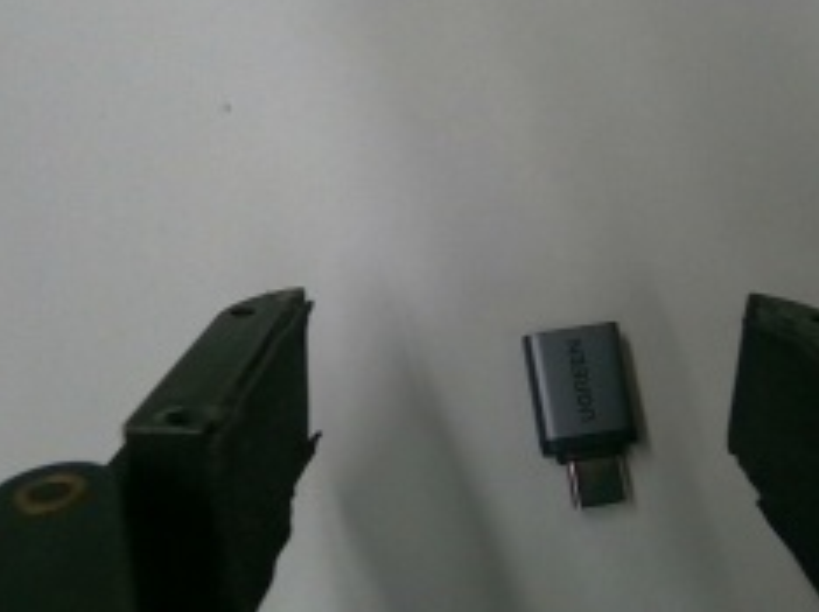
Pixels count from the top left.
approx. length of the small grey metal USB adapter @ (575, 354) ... 0.027 m.
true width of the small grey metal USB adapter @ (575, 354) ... 0.014 m.
